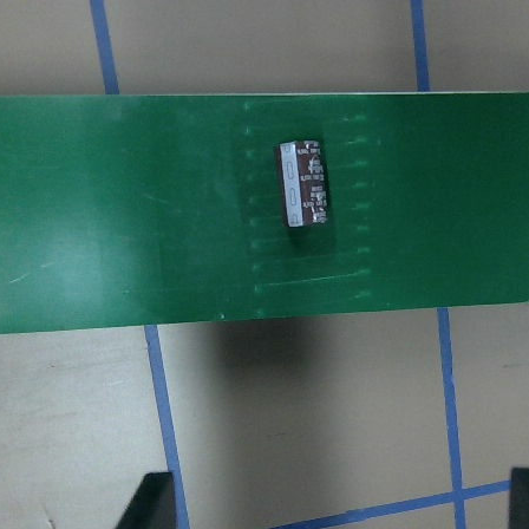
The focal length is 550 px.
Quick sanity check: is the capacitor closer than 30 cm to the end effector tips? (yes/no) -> yes
